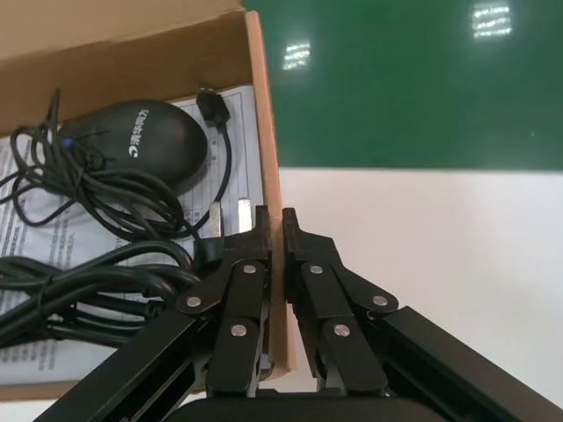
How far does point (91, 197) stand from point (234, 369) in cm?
16.3

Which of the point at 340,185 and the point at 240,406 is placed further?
the point at 340,185

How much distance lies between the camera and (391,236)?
0.923 ft

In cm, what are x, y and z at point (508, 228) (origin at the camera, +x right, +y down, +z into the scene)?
(14.8, 1.1, 26.0)

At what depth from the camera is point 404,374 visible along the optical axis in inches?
3.65

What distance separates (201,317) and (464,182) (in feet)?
0.796

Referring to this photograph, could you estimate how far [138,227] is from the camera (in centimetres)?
20.0

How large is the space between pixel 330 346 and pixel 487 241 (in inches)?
8.53

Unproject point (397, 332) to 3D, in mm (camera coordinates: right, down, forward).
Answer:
(27, 29, 92)

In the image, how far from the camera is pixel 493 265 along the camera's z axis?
255 mm

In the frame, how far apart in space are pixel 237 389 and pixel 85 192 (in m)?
0.169

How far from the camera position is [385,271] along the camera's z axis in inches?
10.76

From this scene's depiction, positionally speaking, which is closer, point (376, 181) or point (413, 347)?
point (413, 347)

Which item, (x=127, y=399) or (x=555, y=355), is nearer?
(x=127, y=399)

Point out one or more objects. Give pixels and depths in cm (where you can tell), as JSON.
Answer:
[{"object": "mouse", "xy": [138, 141], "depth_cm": 20.5}, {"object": "wall", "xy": [262, 114]}]

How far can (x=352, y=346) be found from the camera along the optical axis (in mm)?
84

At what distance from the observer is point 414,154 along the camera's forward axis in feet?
1.063

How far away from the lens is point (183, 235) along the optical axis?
200 mm
